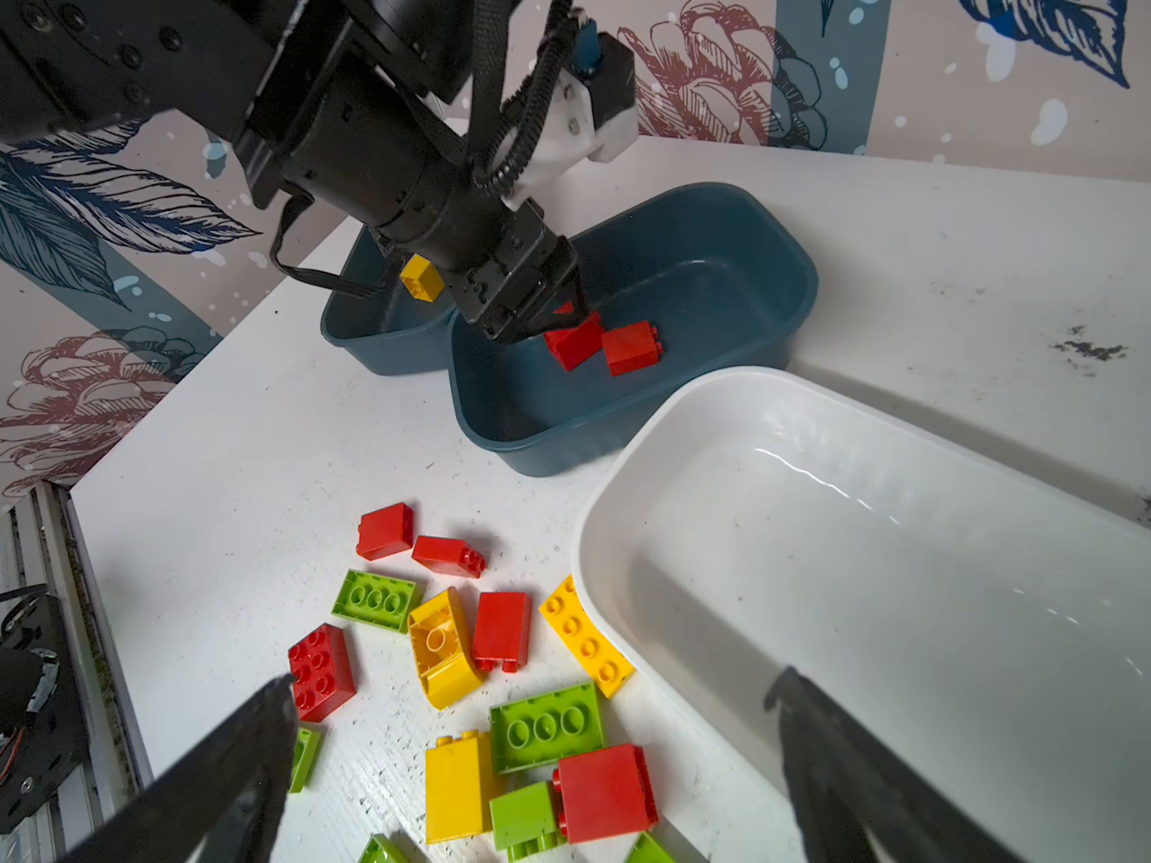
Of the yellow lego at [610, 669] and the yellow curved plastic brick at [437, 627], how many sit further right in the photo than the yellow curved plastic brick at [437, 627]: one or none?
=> one
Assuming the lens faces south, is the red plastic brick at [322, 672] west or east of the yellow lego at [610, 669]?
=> east
